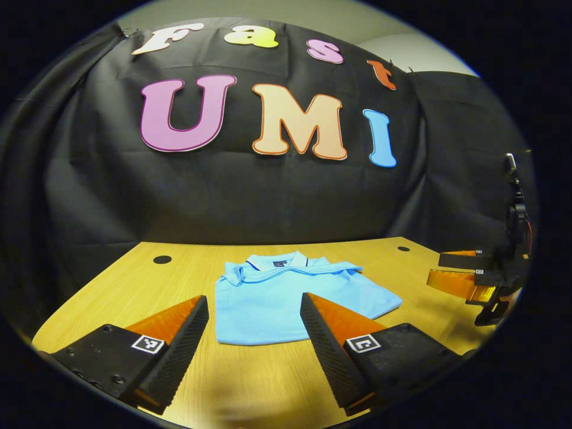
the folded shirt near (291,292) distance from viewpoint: 35.6 centimeters
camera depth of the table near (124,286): 26.9 centimeters
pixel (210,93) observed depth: 45.8 centimeters
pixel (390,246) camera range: 65.7 centimeters
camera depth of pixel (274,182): 58.8 centimeters
